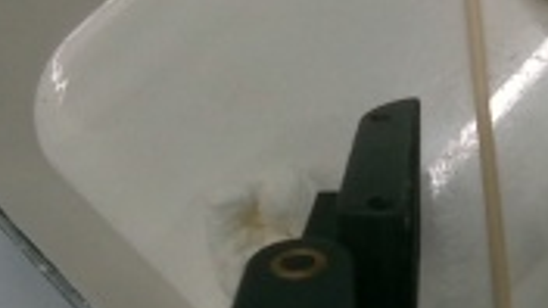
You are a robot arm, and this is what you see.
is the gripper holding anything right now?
no, it doesn't look like it's gripping anything.

what depth is the wooden skewer at (x=471, y=26) at
Reply in plain English.
Around 5.0 inches.

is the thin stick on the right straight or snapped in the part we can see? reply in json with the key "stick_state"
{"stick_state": "straight"}

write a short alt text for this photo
a blurry close-up looking down at a shiny white tray-like surface with rounded corners.

